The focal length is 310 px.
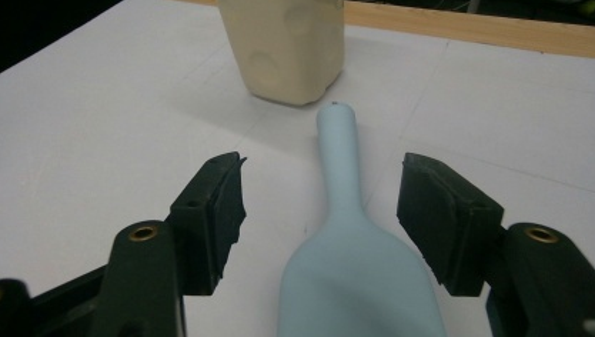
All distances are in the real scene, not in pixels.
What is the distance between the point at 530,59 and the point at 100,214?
385mm

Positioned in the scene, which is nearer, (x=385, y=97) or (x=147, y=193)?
(x=147, y=193)

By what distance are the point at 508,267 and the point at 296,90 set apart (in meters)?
0.214

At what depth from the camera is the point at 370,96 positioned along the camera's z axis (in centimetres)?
27.6

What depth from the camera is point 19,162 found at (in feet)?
0.948

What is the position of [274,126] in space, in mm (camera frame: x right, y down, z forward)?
(-20, -37, 269)

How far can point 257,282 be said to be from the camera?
0.613 ft

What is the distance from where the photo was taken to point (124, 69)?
0.370 metres

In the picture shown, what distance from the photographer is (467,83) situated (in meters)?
0.268

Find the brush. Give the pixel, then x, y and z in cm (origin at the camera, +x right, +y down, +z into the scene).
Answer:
(344, 270), at (2.2, 4.8, 14.6)

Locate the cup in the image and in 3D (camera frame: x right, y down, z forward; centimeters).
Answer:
(286, 46), at (-0.8, -8.9, 22.5)

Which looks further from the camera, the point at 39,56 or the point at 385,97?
the point at 39,56

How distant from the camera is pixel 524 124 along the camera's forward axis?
231mm

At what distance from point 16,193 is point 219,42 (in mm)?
256

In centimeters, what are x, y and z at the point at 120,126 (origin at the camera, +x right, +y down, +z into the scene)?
(-17.3, -4.1, 30.1)

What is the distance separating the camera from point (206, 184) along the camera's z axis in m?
0.081

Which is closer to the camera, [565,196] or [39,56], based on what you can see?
[565,196]

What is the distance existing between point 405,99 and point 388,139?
0.050m

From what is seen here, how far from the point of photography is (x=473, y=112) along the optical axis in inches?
9.71
